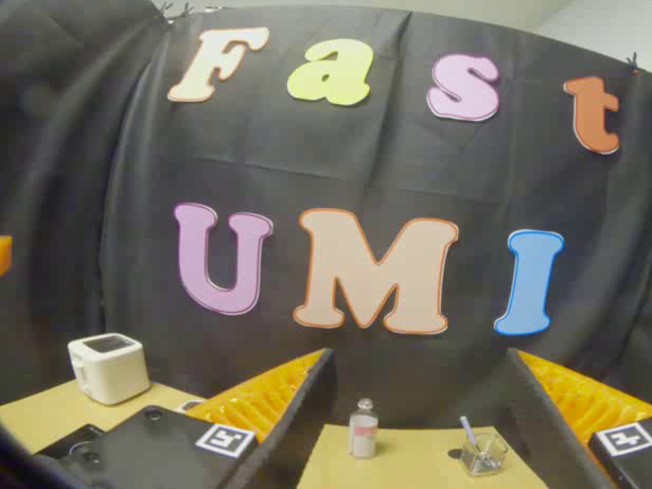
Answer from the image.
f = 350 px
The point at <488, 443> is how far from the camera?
58 centimeters.

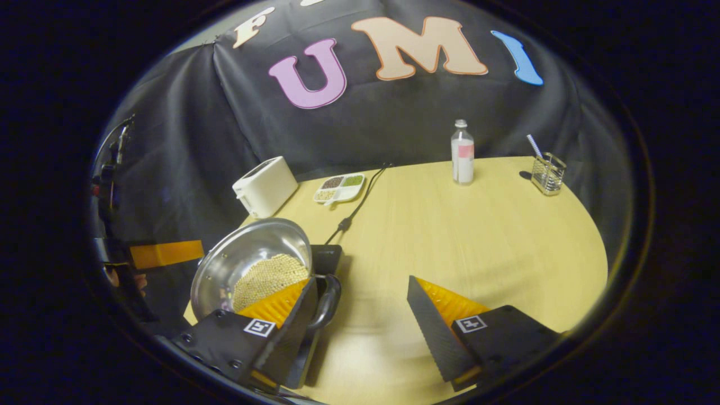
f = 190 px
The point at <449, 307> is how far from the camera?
9 centimeters.

